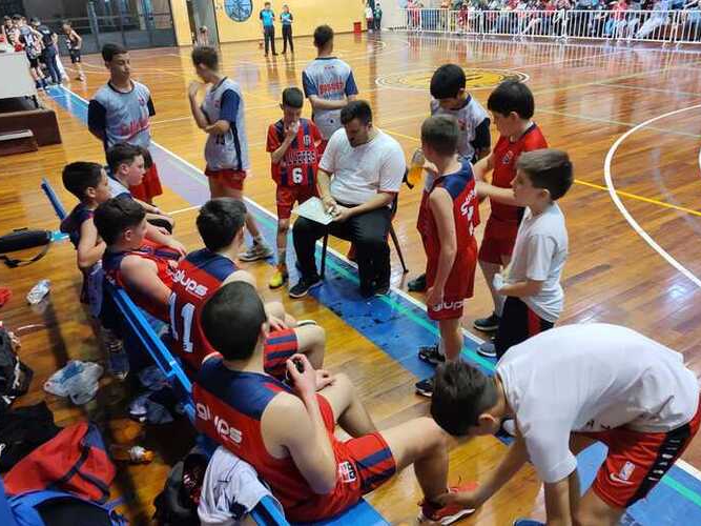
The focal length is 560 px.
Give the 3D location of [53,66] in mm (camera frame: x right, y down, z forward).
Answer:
(-8456, -5574, 16121)

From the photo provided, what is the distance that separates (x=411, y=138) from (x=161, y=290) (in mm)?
6317

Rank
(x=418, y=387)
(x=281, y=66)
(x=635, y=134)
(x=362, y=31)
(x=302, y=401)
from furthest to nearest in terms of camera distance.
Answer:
(x=362, y=31) > (x=281, y=66) > (x=635, y=134) > (x=418, y=387) > (x=302, y=401)

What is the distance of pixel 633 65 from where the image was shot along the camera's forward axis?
46.7ft

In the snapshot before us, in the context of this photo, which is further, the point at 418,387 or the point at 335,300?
the point at 335,300

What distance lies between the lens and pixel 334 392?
251cm

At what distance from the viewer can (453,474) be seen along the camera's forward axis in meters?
2.81

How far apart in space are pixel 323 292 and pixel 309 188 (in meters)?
0.93

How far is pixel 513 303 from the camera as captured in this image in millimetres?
2840

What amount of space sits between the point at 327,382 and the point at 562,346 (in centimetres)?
106

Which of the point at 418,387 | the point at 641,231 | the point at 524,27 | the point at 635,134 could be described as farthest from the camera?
the point at 524,27

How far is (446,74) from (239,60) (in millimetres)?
17676

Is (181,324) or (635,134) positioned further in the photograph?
(635,134)

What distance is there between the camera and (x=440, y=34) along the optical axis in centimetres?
2506

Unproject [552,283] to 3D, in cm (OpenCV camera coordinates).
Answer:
(97, 10, 268)

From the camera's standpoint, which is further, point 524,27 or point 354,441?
point 524,27

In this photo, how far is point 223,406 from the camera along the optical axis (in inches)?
74.8

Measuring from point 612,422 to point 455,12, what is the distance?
25.7 meters

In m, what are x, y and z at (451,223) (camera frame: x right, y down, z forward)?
(0.51, -0.20, 2.81)

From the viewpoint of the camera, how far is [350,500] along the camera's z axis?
206cm

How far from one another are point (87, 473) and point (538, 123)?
8379 millimetres

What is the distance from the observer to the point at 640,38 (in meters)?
18.6

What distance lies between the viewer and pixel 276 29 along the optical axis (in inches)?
1048
